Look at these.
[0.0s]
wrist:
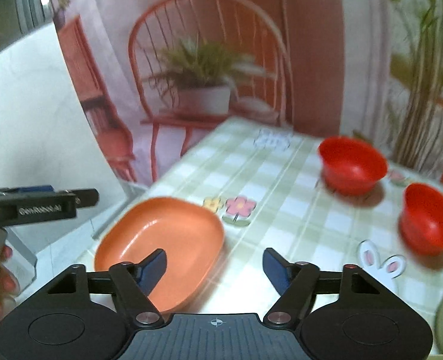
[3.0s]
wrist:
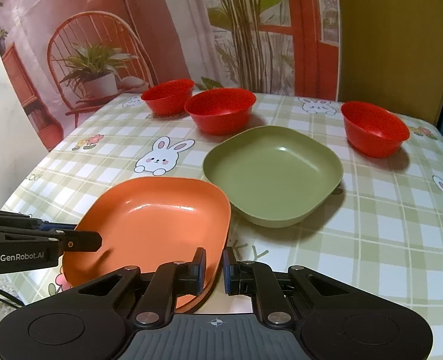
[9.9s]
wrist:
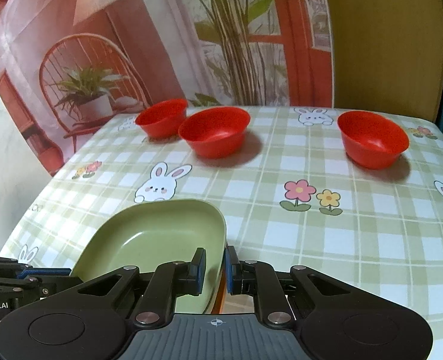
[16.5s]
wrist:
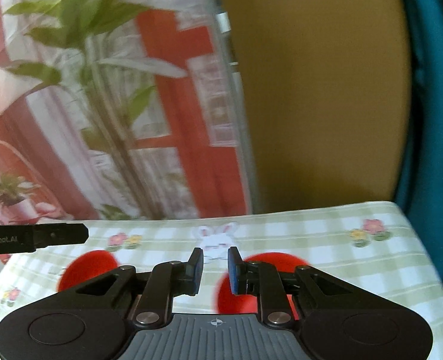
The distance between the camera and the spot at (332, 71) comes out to 29.1 cm.
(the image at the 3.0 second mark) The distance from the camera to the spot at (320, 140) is 34.0 cm.
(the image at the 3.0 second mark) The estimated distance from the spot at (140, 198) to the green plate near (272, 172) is 16.8 cm.
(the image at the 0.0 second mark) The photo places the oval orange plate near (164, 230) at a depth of 30.3 cm.
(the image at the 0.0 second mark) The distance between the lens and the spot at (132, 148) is 79.7 cm.
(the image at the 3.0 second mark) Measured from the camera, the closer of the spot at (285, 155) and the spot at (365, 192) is the spot at (365, 192).
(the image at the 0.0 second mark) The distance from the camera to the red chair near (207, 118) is 62.4 cm.
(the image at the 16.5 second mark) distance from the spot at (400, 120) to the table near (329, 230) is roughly 23.2 cm
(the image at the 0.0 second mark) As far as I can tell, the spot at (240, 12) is 36.2 cm from the camera.
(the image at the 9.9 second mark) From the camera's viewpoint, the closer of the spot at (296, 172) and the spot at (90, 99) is the spot at (296, 172).
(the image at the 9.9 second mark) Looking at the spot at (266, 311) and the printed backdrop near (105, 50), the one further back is the printed backdrop near (105, 50).
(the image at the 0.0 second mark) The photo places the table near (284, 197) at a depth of 33.3 cm.
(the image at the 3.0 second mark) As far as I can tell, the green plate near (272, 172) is 29.4 cm from the camera.
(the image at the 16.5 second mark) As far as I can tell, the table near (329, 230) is 33.1 cm from the camera.
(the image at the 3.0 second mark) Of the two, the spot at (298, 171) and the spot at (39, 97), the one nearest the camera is the spot at (298, 171).
